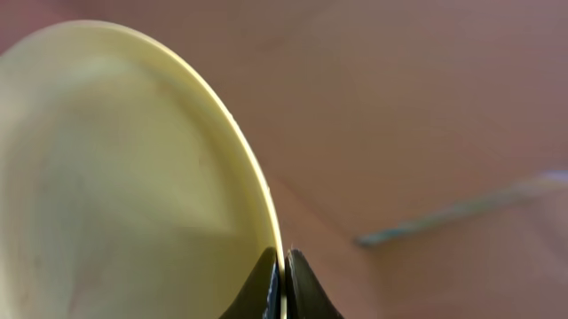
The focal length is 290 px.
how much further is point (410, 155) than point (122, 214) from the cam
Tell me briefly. 44.1 centimeters more distance.
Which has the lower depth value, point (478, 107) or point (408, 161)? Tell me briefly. It's point (478, 107).
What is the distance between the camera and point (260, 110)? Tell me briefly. 51.2 centimeters from the camera.
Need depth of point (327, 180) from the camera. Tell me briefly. Estimated at 63.7 centimeters.
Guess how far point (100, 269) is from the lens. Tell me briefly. Maybe 12.7 centimeters.
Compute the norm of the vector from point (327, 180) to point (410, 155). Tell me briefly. It's about 17.6 centimeters.
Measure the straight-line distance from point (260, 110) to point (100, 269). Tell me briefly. Looks like 41.0 centimeters.
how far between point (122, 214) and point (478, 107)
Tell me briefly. It's about 53.5 centimeters.
